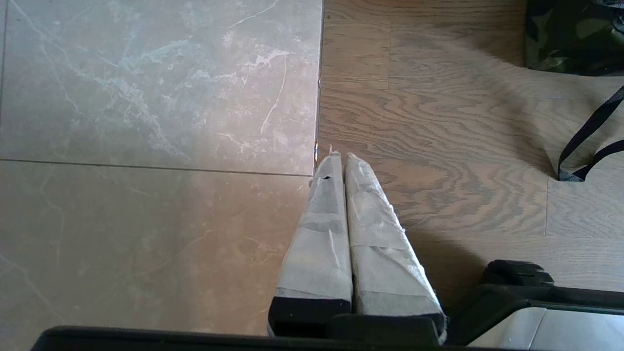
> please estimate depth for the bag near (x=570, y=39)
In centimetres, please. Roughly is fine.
48
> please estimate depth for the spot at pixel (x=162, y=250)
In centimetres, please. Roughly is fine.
59
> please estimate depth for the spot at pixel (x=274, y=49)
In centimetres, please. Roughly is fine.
59
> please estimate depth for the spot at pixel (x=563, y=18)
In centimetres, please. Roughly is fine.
49
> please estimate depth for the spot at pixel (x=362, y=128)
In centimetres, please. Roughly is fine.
59
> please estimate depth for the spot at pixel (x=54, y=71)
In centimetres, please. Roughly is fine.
60
